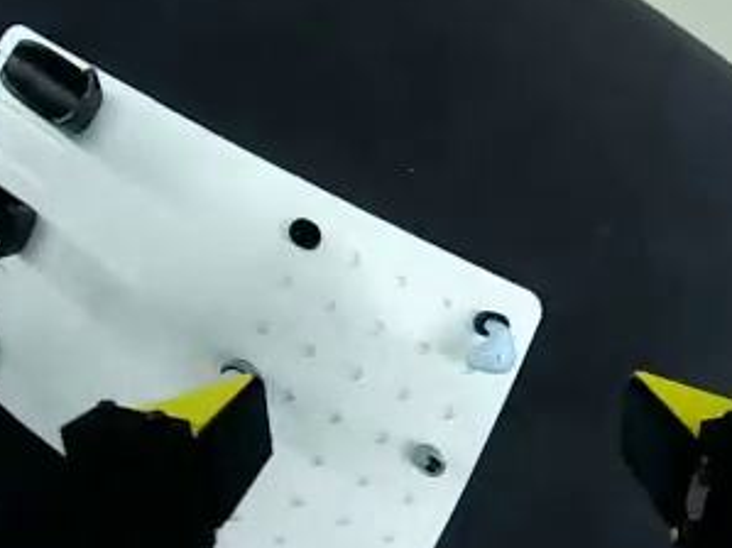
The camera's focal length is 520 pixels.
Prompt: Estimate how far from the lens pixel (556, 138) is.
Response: 219 mm.

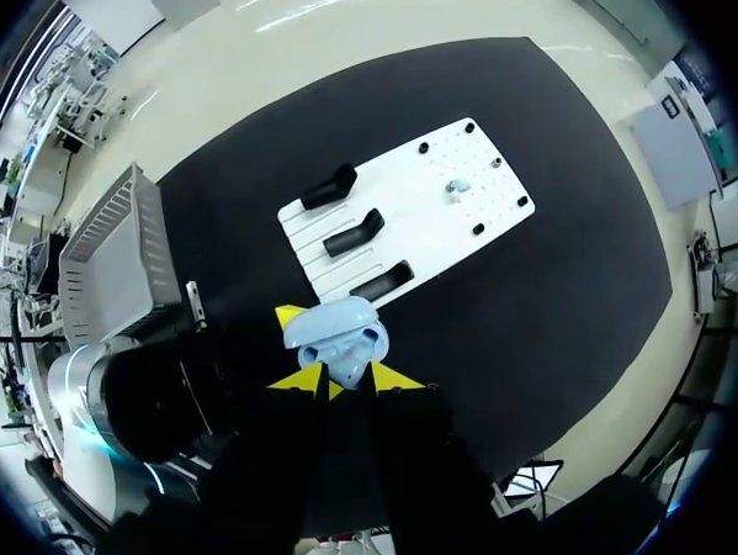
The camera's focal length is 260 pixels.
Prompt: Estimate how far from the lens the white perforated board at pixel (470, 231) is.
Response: 286 mm.

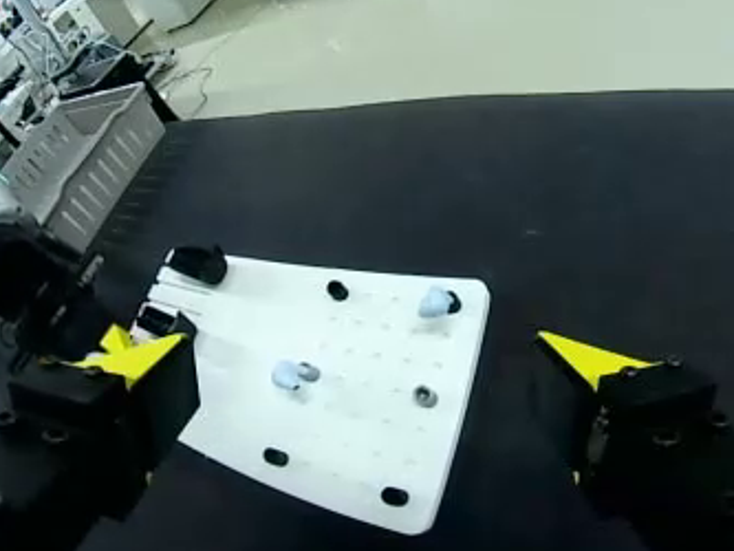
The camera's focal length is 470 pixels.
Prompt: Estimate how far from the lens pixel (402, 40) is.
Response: 1891 mm.

